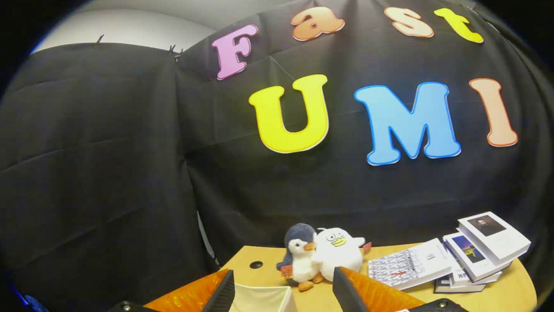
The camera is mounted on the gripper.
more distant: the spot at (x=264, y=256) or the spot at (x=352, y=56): the spot at (x=264, y=256)
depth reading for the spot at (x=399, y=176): 24.0 in
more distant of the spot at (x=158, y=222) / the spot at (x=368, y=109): the spot at (x=158, y=222)
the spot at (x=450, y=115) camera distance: 19.8 in
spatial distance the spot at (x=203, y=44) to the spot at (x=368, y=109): 37.4 in
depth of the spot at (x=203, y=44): 37.3 in
